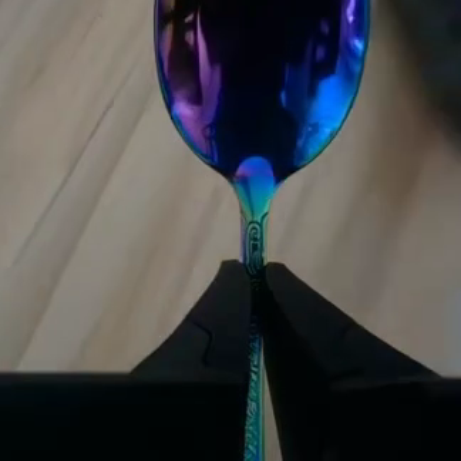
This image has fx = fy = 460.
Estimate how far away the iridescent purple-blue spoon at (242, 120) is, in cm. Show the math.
Real size ≈ 3.6 cm
Edge pixels: (172, 120), (343, 120)
Size in pixels = 343 - 172 = 171 px
Depth = focal length * real size / size in pixels = 460 * 3.6 / 171 = 9.7 cm
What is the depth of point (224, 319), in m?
0.075
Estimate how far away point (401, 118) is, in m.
0.221
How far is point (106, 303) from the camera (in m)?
0.199
